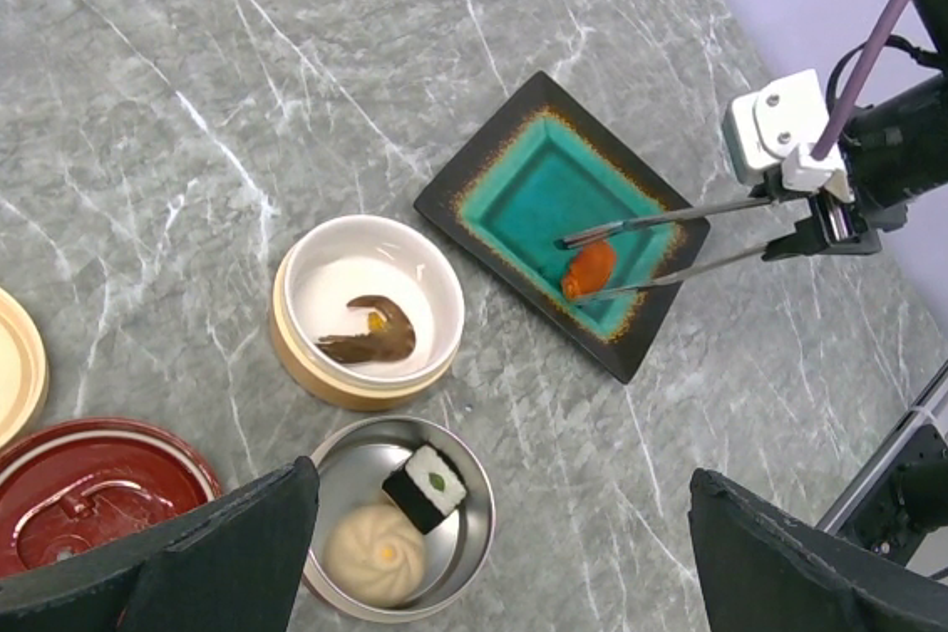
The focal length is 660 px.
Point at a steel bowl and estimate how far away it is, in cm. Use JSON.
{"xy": [471, 542], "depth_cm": 39.2}
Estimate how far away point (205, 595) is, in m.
0.099
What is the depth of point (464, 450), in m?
0.399
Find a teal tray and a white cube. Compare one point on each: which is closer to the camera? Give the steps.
Teal tray: pixel (513, 181), depth: about 52.2 cm
White cube: pixel (426, 486), depth: about 37.9 cm
Comparison: 37.9 < 52.2
Answer: white cube
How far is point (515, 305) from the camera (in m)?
0.502
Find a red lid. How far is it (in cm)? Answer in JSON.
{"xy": [86, 492], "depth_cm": 33.7}
